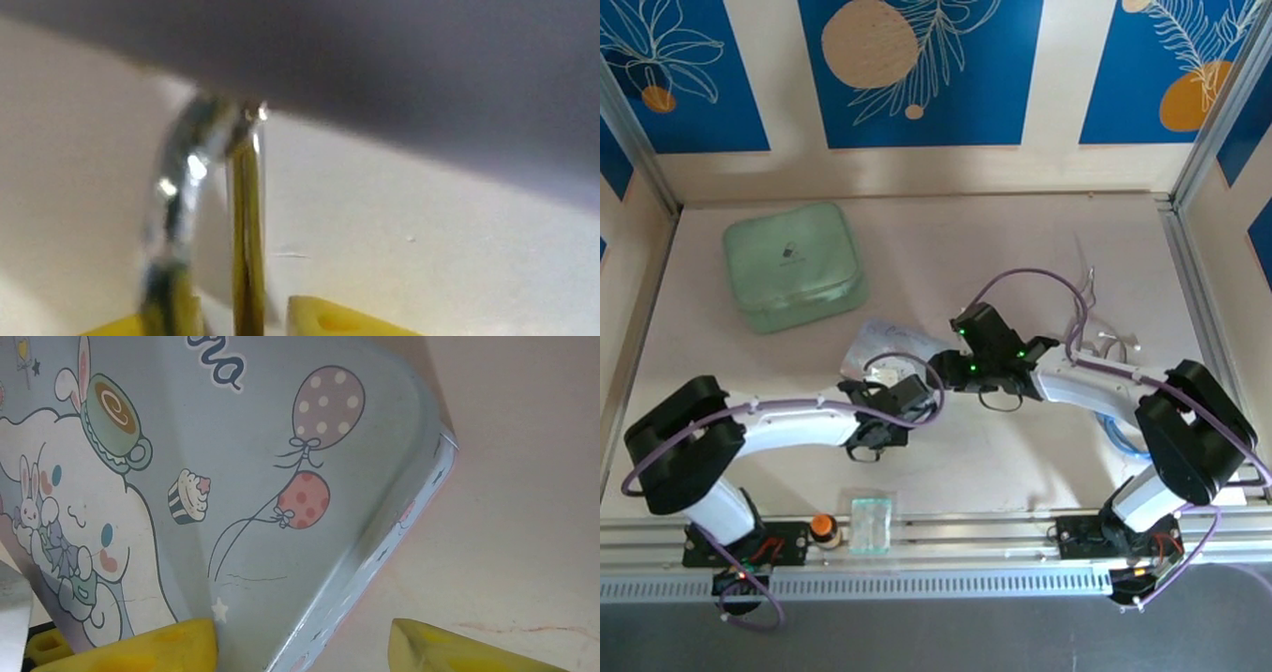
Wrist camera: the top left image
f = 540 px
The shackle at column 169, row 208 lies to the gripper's left.
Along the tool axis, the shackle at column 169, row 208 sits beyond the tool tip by 0.01 m.
